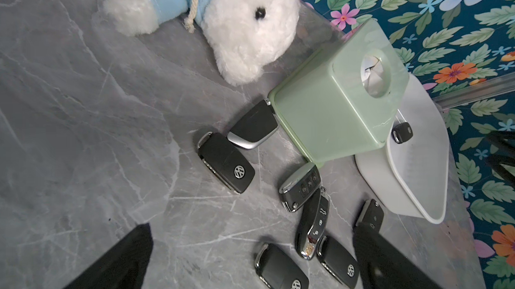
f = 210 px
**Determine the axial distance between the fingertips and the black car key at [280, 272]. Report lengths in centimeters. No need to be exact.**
6 cm.

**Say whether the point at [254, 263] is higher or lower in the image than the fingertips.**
Lower.

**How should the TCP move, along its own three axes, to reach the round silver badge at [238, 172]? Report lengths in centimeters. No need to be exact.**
Left by 2 cm; down by 6 cm; forward by 11 cm.

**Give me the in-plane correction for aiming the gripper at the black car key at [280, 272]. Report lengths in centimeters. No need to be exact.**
Right by 2 cm; down by 14 cm.

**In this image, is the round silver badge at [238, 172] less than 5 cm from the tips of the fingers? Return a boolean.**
False

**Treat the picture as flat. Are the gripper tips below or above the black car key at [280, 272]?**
Above.

